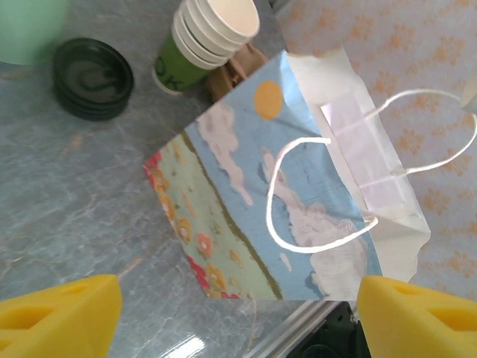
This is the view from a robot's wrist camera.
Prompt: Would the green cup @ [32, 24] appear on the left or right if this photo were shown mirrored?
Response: Right.

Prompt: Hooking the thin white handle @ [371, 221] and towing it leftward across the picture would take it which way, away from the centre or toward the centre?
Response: Toward the centre.

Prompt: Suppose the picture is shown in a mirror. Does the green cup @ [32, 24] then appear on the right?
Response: Yes.

